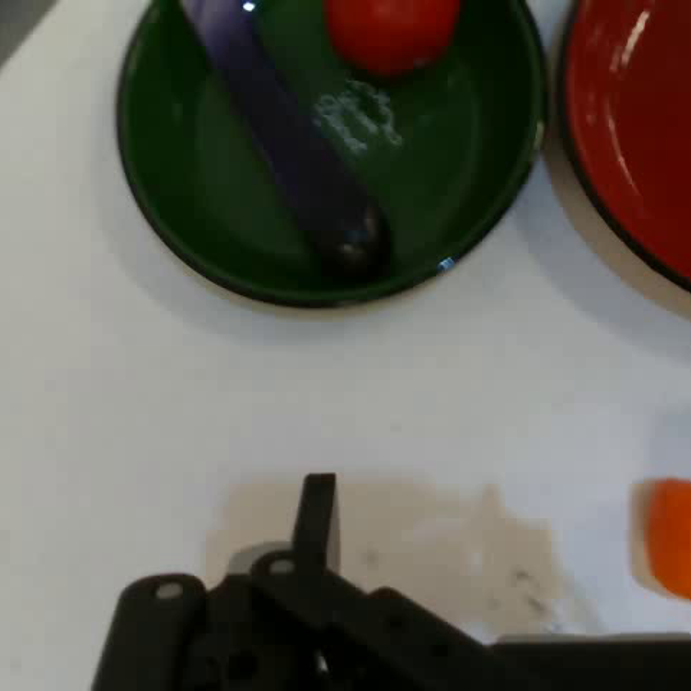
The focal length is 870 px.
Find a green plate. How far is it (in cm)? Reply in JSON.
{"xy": [193, 189], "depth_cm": 47.0}
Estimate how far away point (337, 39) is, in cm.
45.0
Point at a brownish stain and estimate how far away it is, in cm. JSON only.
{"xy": [454, 542], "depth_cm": 42.0}
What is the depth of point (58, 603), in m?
0.440
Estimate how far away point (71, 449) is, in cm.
45.6
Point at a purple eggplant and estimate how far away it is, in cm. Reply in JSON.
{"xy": [288, 146], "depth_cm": 44.0}
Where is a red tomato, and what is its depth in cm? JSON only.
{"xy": [389, 29], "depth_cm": 42.6}
